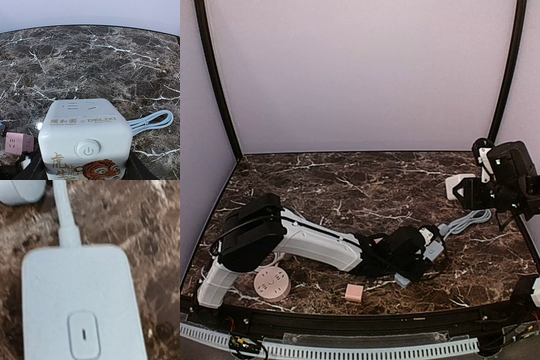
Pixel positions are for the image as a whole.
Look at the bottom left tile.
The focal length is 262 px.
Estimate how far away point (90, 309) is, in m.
0.095
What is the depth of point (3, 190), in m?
0.126
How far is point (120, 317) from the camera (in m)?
0.095
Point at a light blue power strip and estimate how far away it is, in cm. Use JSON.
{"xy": [84, 345], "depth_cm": 8.9}
